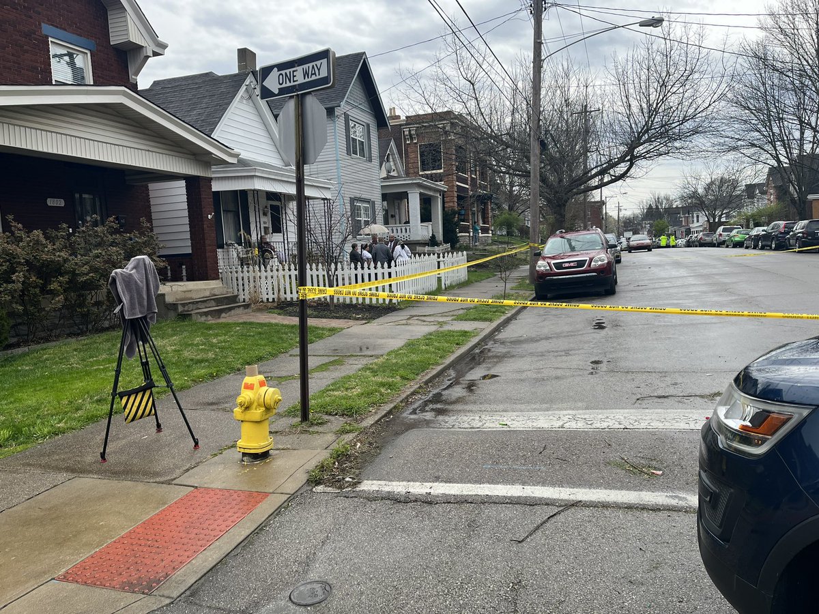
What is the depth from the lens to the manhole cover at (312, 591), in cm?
303.5
